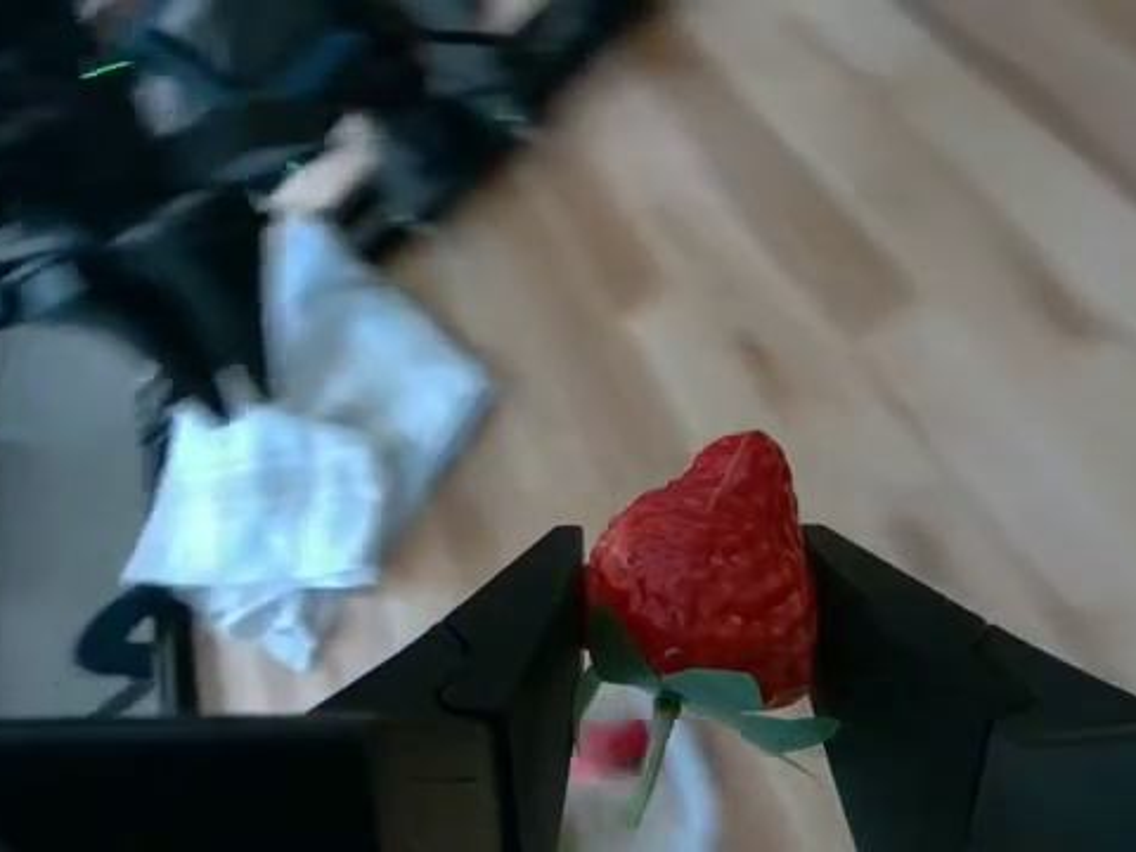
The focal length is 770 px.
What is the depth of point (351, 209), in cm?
59.3
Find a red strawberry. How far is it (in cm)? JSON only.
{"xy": [699, 576], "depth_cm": 8.9}
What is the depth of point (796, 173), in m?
0.408
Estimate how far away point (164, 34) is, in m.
0.297
